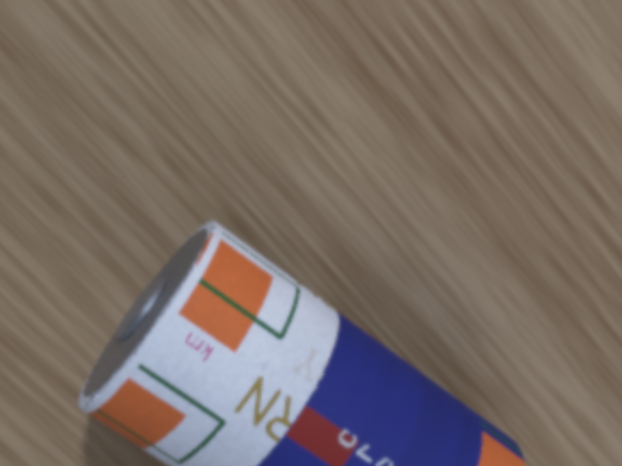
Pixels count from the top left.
Give me the direct distance from the spot at (236, 5) to the battery located at (309, 426). Tell me briefly.
Answer: 6.0 centimeters or so.
Could you check if the spot at (68, 87) is closer to the camera than 11 centimeters? Answer yes or no.
Answer: no
Give me the range from the camera to the battery located at (309, 426). Tell me briefly.
Answer: Around 13.5 centimeters.
Using depth, how far is the spot at (137, 365) from the spot at (232, 206)? Tell me briefly.
Answer: Around 3.5 centimeters.
how far away is the spot at (178, 134) from the camera in this shot
Tell me briefly.
Answer: I'd estimate 15.1 centimeters.
Kindly provide the distance between the spot at (178, 134) and the spot at (197, 132). Tell me briefly.
Answer: The distance is about 0.3 centimeters.
Find out if the spot at (232, 206) is farther than 30 centimeters from the camera
Answer yes or no.
Answer: no
